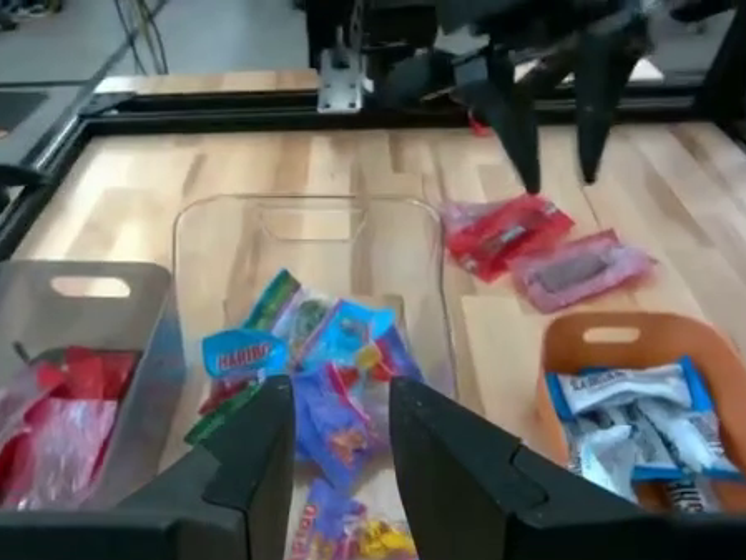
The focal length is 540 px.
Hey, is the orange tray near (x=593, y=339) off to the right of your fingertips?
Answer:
yes
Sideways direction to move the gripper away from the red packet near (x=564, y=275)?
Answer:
left
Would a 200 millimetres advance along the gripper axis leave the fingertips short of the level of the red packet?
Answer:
yes
